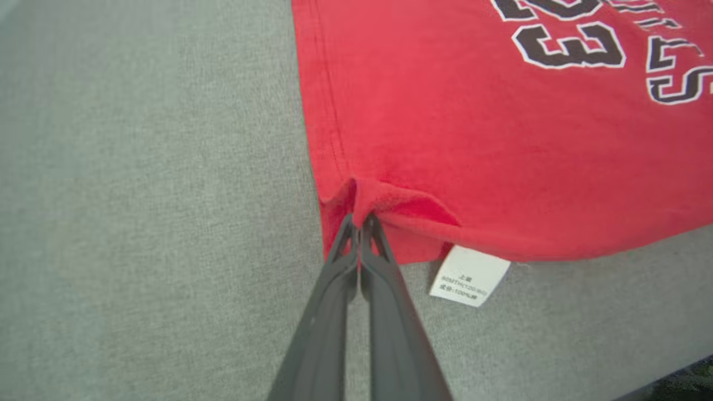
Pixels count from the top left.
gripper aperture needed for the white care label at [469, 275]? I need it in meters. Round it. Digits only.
0.03

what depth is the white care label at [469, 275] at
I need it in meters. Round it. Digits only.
0.12

